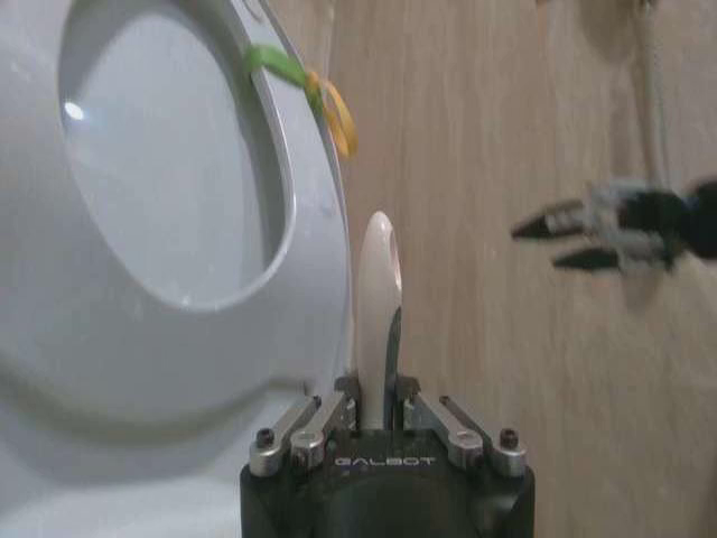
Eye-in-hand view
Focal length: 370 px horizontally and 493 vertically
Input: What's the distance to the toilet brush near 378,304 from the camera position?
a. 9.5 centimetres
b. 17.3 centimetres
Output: b
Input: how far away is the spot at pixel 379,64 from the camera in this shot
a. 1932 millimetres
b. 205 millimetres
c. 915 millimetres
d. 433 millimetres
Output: c
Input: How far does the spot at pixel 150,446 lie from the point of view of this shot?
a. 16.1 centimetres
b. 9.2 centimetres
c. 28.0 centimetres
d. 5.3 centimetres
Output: c
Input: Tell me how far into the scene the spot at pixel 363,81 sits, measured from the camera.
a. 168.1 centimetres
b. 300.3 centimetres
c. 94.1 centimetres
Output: c
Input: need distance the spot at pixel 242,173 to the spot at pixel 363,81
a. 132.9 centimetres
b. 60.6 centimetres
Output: b
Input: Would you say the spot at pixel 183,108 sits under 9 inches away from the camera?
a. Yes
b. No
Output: b
